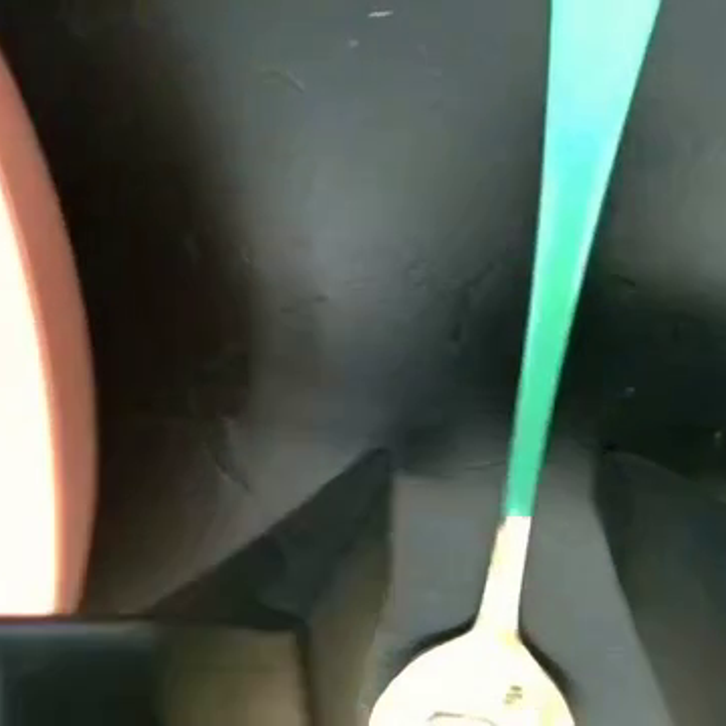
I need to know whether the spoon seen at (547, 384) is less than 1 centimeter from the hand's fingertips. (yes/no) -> no
